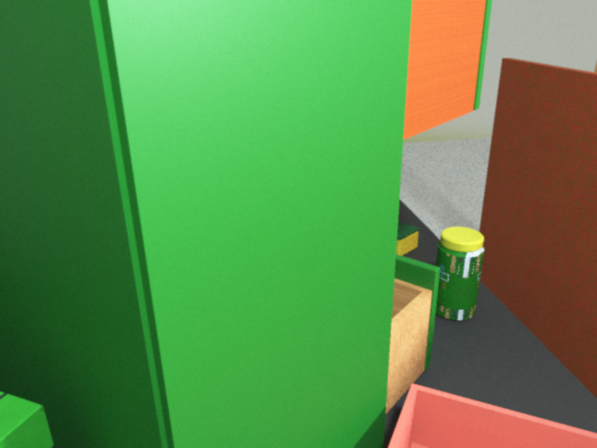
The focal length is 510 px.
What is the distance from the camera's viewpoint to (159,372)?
260 millimetres

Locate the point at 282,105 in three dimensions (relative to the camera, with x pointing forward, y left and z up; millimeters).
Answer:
(281, 9, 65)

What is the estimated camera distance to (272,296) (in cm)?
31.5

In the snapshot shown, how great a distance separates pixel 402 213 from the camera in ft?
3.755

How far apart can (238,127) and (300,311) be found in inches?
5.55

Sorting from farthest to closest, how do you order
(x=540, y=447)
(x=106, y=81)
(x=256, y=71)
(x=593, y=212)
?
(x=593, y=212) → (x=540, y=447) → (x=256, y=71) → (x=106, y=81)

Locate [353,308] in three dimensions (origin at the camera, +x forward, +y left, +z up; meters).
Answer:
(0.402, -0.043, -0.066)

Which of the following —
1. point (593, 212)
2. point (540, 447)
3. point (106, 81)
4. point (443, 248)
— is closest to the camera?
point (106, 81)

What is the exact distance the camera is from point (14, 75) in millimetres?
250

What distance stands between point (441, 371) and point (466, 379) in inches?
1.23

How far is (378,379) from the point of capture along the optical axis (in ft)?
1.559

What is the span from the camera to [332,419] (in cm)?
42.0

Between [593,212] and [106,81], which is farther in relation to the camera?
[593,212]

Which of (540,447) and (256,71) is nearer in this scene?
(256,71)

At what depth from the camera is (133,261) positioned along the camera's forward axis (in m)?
0.235

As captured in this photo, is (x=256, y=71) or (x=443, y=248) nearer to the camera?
(x=256, y=71)

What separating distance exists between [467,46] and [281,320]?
346mm

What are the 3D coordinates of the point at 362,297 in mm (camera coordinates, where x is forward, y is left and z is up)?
(410, -51, -59)

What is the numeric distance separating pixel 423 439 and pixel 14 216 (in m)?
0.442

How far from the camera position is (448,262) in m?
0.720

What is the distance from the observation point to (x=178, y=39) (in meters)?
0.219

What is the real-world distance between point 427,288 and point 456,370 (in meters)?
0.137

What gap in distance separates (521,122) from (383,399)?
3.139 feet
